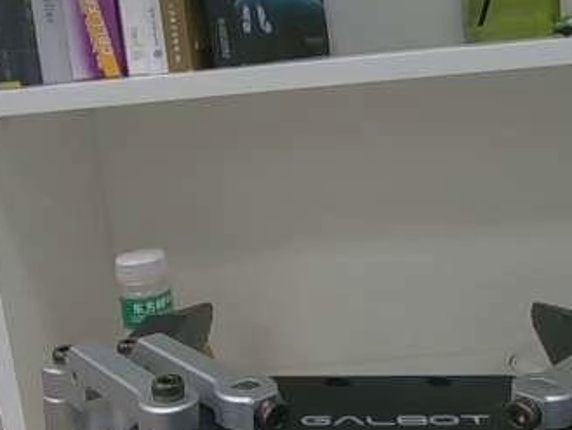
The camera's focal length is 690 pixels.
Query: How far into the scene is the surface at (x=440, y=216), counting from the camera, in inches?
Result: Looks like 29 inches.
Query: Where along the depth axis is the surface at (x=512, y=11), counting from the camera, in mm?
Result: Somewhere near 640 millimetres.
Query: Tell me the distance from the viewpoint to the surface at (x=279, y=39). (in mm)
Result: Depth: 584 millimetres.
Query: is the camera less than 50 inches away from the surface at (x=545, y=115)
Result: yep
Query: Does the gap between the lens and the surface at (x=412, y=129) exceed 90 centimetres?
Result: nope
